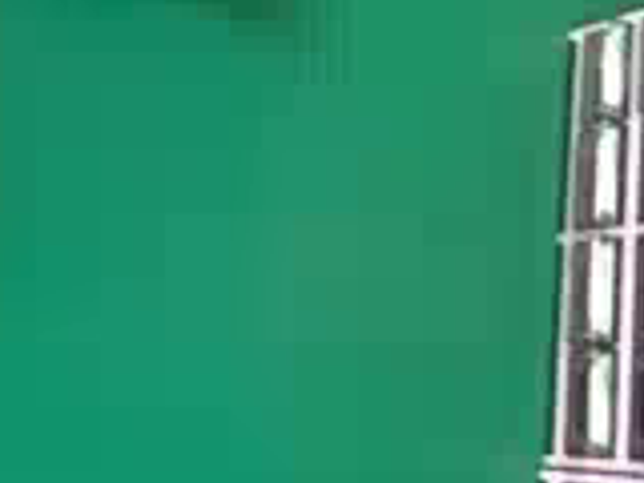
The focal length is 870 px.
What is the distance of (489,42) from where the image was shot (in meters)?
0.622

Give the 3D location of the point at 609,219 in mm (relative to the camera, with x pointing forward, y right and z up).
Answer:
(642, 195, 13)

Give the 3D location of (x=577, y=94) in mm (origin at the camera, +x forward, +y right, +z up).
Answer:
(688, 184, 106)

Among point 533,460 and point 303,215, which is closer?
point 303,215

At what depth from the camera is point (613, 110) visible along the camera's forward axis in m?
0.659

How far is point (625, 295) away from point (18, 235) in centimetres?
42.9

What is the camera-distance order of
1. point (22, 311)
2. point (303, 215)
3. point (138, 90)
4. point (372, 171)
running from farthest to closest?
point (372, 171) → point (303, 215) → point (138, 90) → point (22, 311)

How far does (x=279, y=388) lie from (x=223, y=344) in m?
0.044

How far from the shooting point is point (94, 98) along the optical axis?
1.229 feet

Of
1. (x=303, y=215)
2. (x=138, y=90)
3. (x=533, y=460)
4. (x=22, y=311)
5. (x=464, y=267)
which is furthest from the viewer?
(x=533, y=460)

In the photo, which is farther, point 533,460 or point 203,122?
point 533,460

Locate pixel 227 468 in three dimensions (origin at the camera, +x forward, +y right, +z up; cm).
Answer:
(40.7, -4.6, -10.9)

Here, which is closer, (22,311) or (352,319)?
(22,311)

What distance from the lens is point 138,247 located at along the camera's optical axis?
0.384 metres

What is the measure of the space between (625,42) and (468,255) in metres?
0.214

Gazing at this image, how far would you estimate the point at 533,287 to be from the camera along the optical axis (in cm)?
63.5

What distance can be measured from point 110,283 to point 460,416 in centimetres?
27.5

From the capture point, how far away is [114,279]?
1.219 feet

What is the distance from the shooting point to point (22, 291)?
336 millimetres

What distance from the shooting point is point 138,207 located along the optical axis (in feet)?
1.267

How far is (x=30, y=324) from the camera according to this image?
337 millimetres

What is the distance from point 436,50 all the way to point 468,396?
219 mm

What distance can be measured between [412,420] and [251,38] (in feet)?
0.778
